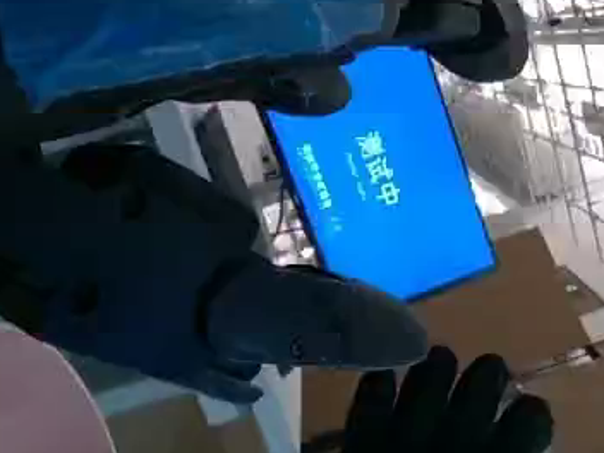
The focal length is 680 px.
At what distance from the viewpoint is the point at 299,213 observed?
1404mm

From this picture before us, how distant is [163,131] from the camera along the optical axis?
1.15m

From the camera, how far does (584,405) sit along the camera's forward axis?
3242 mm

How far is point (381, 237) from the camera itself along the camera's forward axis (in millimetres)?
1400

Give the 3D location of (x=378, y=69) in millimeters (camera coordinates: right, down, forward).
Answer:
(152, -312, 1314)

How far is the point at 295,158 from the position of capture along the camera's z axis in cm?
137.0

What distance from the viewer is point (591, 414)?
316.7cm

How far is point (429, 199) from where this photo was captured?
4.515 feet

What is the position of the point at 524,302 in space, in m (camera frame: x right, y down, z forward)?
(1.293, 0.447, 3.831)

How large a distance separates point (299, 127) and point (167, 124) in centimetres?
30.3

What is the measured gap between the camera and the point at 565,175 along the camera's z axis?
17.657ft

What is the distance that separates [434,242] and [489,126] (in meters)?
4.80

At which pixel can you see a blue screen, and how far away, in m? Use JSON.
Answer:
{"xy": [374, 184], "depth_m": 1.374}
